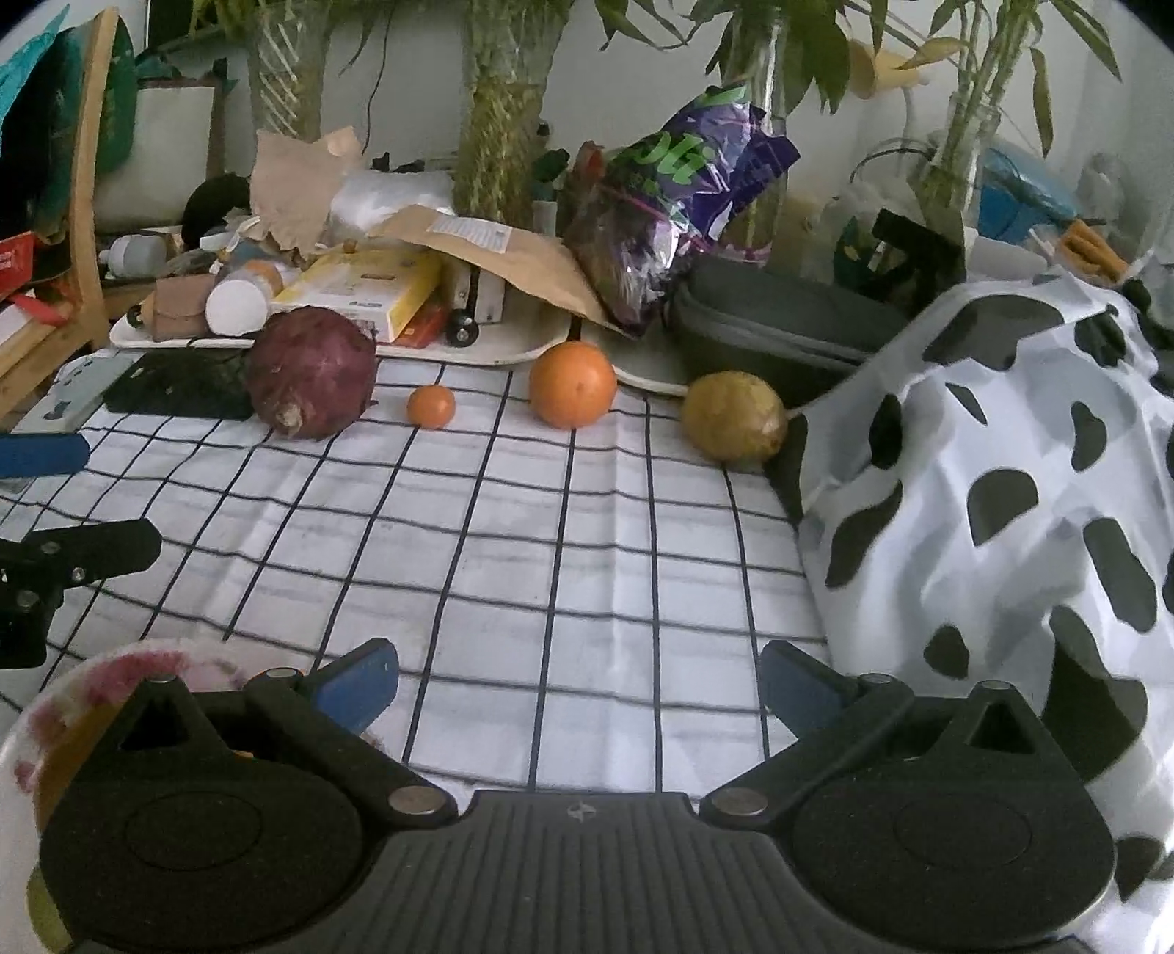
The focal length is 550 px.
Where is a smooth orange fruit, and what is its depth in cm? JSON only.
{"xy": [572, 379], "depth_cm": 30.3}
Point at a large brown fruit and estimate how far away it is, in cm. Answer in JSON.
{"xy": [312, 362], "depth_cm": 25.7}
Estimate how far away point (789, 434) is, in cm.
31.5
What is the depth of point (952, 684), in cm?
19.1
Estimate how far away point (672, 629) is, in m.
0.235
